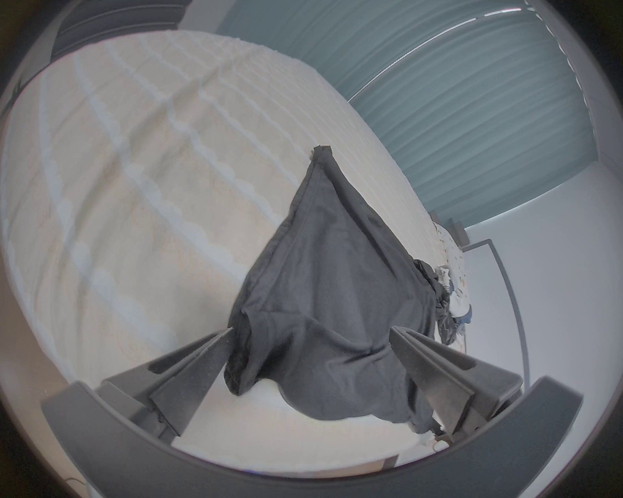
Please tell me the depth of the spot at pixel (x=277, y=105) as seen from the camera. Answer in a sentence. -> The spot at pixel (x=277, y=105) is at a depth of 27.6 centimeters.
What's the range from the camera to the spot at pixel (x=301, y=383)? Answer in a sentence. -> Looking through the camera, the spot at pixel (x=301, y=383) is about 12.6 centimeters away.
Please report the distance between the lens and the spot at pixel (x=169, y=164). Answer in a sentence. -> The z-distance from the camera to the spot at pixel (x=169, y=164) is 11.9 centimeters.
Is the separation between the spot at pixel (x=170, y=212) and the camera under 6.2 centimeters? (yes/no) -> no
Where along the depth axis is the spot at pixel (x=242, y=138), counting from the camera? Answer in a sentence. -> The camera depth at the spot at pixel (x=242, y=138) is 18.9 centimeters.
